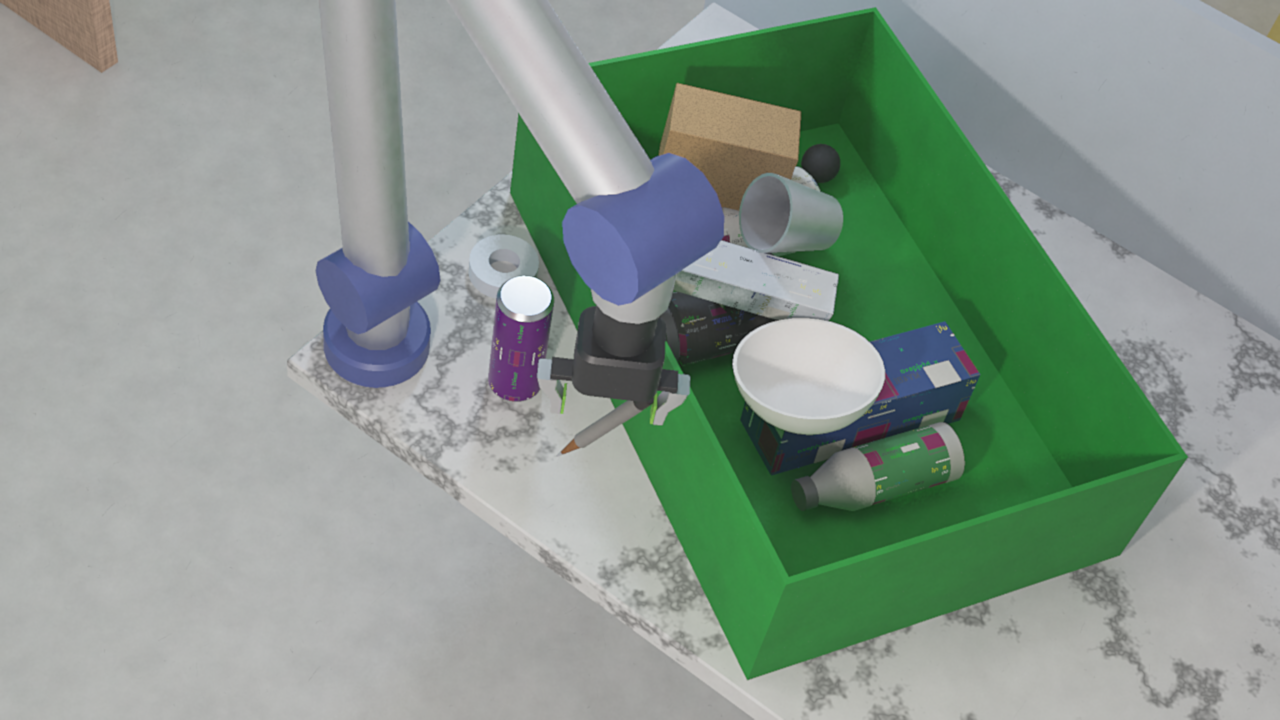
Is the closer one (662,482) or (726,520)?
(726,520)

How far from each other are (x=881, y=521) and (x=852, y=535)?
1.35 inches

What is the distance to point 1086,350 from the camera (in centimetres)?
160.6

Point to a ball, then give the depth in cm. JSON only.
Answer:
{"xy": [821, 162], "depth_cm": 185.5}

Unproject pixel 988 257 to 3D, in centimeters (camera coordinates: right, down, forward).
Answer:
(34.9, -10.3, 172.4)

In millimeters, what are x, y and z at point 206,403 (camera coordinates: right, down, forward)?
(-606, 61, 2407)

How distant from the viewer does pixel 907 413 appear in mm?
1656

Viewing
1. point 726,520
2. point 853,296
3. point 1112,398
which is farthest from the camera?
point 853,296

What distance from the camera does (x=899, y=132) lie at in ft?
5.995

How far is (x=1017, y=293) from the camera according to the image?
169.1 centimetres

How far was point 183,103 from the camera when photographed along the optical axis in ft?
9.001

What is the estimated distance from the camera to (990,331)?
175.4 centimetres

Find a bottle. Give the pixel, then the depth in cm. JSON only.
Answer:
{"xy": [883, 470], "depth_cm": 159.9}

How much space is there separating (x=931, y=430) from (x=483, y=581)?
33.54 inches

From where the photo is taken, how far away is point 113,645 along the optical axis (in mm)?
2170

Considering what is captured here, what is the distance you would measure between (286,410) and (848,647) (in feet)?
3.687

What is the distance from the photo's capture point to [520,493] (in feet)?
5.243

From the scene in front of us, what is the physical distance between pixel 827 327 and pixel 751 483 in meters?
0.165

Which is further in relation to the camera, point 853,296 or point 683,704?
point 683,704
